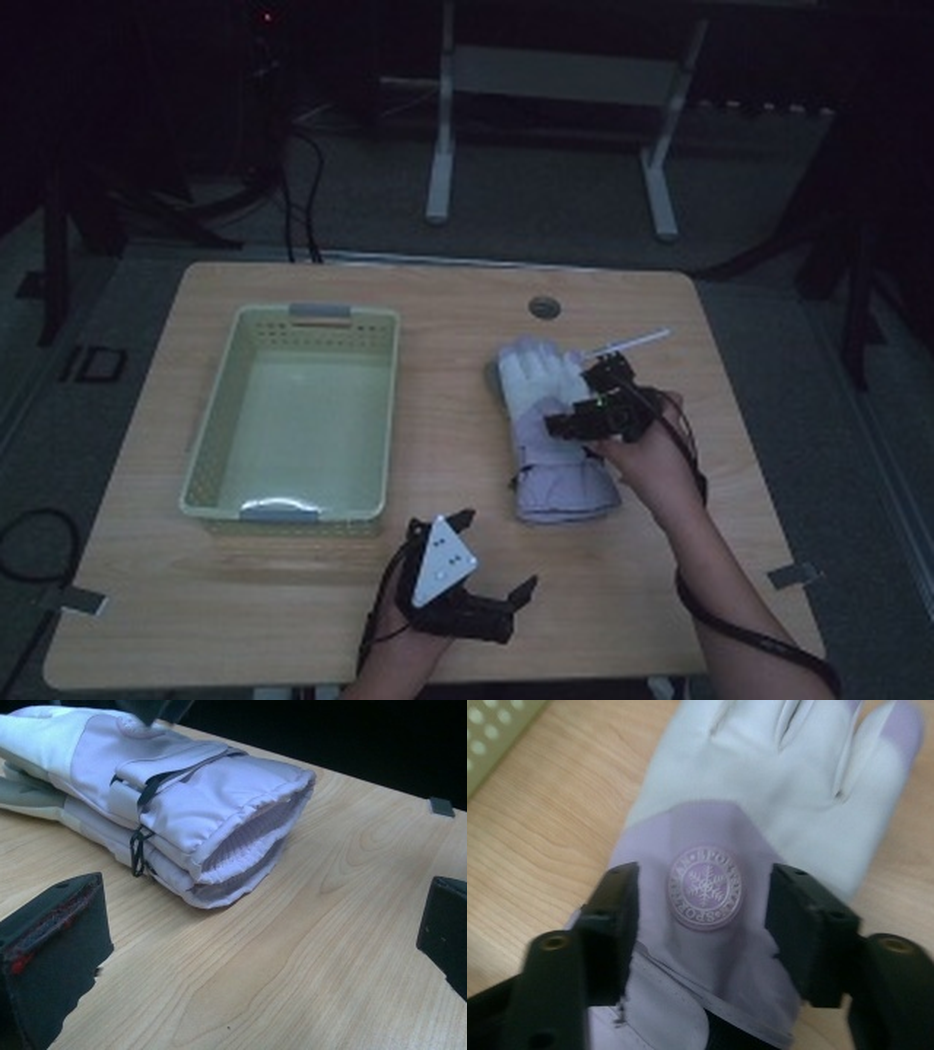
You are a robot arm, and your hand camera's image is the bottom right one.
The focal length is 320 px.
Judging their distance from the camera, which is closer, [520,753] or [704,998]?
[704,998]

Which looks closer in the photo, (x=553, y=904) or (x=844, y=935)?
(x=844, y=935)

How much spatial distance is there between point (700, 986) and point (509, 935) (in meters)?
0.148

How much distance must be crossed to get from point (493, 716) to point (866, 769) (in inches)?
9.16

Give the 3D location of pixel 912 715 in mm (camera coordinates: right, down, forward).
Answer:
(87, -66, 138)

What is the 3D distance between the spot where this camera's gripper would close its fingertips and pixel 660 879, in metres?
0.014

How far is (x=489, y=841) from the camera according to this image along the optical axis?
213mm

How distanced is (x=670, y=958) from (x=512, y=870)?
0.497 feet

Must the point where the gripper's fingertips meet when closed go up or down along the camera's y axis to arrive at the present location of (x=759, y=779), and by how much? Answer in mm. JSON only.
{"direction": "up", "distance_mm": 44}

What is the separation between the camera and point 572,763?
0.226m

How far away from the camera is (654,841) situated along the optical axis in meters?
0.117

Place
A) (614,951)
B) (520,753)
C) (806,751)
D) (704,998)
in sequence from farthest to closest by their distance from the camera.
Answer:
(520,753), (806,751), (704,998), (614,951)

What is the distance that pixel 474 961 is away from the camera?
0.189 metres

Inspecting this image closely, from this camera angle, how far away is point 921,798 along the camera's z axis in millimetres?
199

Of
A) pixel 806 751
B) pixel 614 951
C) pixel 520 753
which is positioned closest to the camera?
pixel 614 951

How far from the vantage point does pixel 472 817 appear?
21.9 cm

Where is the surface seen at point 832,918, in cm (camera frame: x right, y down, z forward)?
(2.9, 0.9, 7.2)

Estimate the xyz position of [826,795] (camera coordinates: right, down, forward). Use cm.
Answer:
(4.8, -3.0, 12.5)

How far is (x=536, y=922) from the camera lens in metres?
0.194

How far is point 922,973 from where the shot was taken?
6.2 cm

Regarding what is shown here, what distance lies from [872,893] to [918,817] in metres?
0.055

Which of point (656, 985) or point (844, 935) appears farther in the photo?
point (656, 985)

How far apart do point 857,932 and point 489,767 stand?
26.1 cm

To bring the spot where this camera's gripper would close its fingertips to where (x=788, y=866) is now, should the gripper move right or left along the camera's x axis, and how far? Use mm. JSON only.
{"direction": "right", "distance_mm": 28}

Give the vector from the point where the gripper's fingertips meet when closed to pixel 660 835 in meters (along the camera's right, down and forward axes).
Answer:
(-0.014, -0.021, 0.004)

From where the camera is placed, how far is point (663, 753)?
0.142 m

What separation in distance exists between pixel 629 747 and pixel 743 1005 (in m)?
0.195
